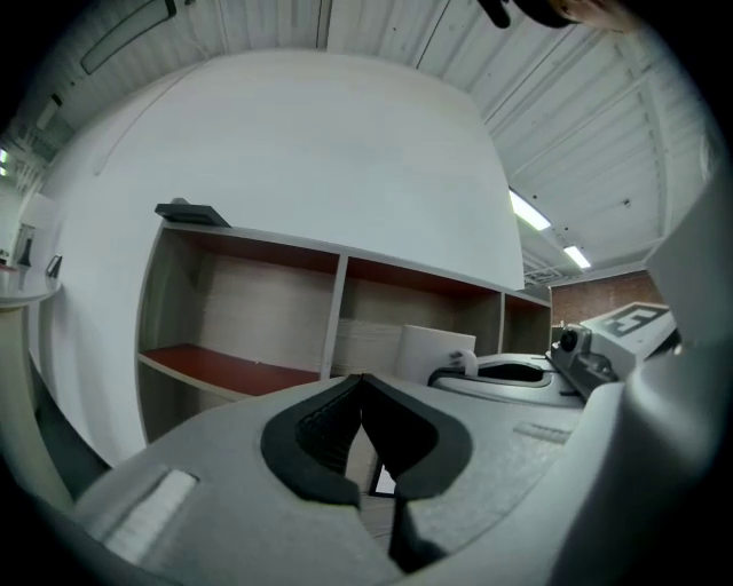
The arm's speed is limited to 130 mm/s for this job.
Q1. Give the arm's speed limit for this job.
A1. The arm's speed is limited to 130 mm/s.

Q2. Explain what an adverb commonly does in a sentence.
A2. An adverb commonly modifies a verb, an adjective or another adverb.

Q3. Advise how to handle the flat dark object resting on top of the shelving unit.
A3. Grip it gently by its edges and lift it straight up before moving it away.

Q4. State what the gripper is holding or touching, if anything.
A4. Nothing that can be seen

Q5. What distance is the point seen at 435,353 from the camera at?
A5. 14.8 cm

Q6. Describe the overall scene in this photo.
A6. A wide fisheye view shows an indoor room with a white wall, a ribbed white ceiling and bright strip lights. A shelving unit with reddish and pale surfaces stands against the wall, with a flat dark object on top. Grey and black gripper parts fill the foreground.

